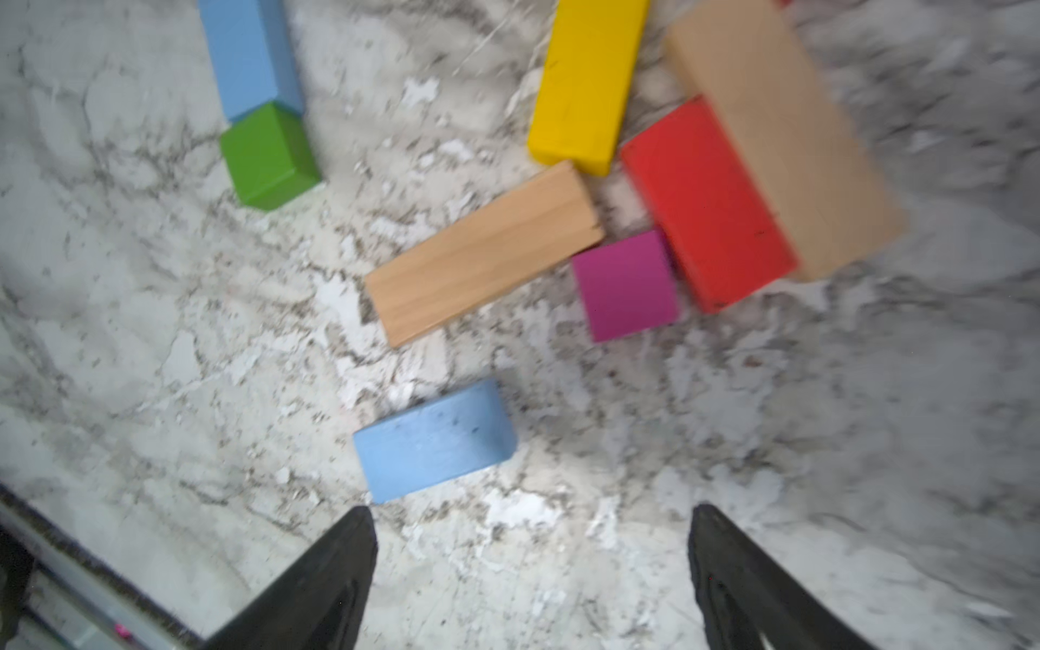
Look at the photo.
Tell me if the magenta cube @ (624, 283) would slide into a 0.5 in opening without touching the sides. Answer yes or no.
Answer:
No
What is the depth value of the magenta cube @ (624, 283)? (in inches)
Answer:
Roughly 4.9 in.
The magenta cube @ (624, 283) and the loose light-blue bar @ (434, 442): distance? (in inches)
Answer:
The distance is about 3.5 in.
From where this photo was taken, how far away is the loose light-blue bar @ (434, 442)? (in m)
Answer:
Somewhere near 0.140 m.
